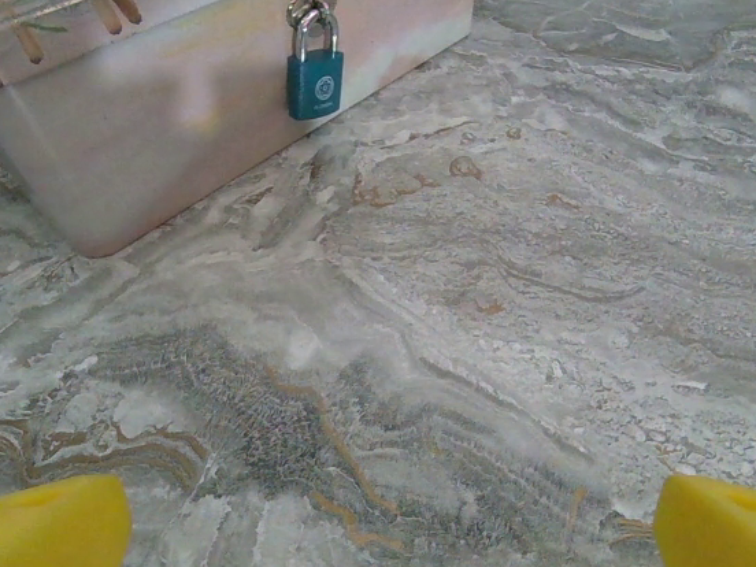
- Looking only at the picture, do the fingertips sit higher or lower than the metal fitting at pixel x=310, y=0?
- Lower.
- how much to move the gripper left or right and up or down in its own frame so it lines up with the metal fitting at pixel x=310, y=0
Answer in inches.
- Left 1.1 in; up 3.4 in.
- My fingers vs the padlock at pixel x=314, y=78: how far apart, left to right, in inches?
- Left 1.1 in.
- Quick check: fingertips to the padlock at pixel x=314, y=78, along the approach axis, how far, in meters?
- 0.174 m.
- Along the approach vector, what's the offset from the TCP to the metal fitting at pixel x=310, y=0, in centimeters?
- 17.0 cm.
